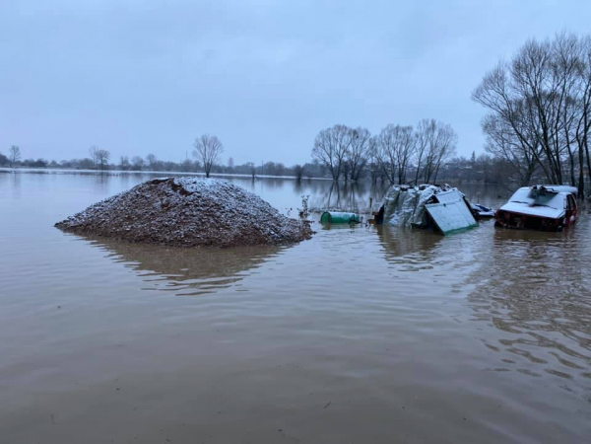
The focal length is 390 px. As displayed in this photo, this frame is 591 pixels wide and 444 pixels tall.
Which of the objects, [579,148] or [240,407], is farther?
[579,148]

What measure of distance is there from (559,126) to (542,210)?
69.4ft

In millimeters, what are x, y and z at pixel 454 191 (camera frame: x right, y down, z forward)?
(7555, -1427, 18719)

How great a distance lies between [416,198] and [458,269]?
30.2 feet

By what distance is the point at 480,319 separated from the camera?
581cm

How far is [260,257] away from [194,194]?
4.20 m

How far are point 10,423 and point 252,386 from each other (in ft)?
6.53

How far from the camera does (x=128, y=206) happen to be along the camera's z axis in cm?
1369

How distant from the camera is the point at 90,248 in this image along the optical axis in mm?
10688

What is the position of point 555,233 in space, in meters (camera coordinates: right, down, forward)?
(10.73, 0.47, 16.30)

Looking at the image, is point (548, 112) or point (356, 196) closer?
point (548, 112)

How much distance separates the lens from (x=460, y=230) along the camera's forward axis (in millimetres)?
16500

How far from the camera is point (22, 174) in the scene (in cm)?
7550

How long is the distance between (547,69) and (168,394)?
3729 centimetres

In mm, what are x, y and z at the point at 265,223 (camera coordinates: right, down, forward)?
(-987, 49, 12953)

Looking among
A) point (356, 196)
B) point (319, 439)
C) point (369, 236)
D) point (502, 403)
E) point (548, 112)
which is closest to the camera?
point (319, 439)

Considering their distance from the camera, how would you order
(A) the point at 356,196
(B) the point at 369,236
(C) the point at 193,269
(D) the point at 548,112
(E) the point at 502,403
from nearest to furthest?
(E) the point at 502,403 < (C) the point at 193,269 < (B) the point at 369,236 < (D) the point at 548,112 < (A) the point at 356,196

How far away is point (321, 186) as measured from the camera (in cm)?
7219

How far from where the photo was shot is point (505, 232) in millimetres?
16438

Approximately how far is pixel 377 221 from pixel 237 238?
8.80 meters

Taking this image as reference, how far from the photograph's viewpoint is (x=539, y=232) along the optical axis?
16562mm

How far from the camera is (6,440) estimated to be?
9.79 ft

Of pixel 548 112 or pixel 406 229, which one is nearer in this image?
pixel 406 229
